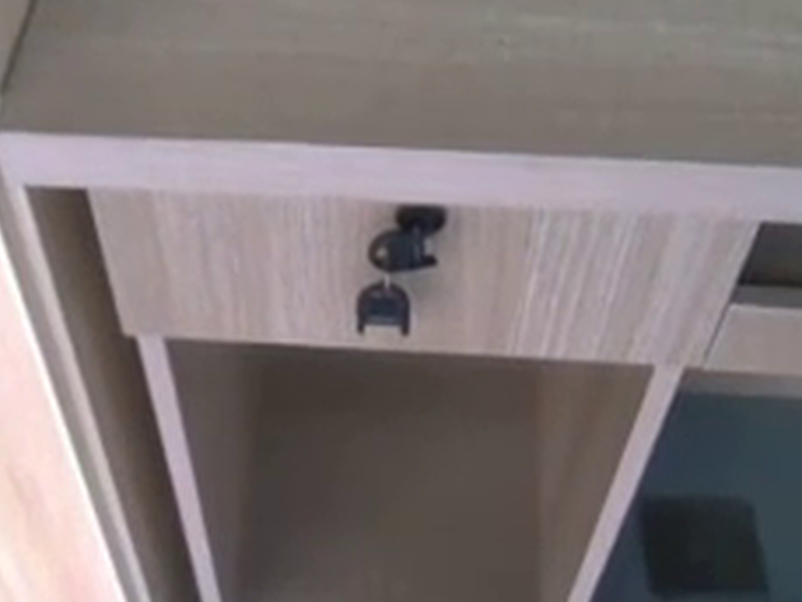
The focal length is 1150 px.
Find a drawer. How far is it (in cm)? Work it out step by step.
Position in the image: (243, 267)
Edge pixels: (110, 265), (726, 292)
Span in the image = sqrt((726 - 110)**2 + (292 - 265)**2) = 617 px
Physical span ~ 29.4 cm
Distance from the camera = focal length * physical span / span in the image = 1150 * 29.4 / 617 = 54.8 cm
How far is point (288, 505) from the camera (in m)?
1.075
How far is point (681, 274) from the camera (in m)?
0.533
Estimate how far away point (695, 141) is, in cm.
46.6
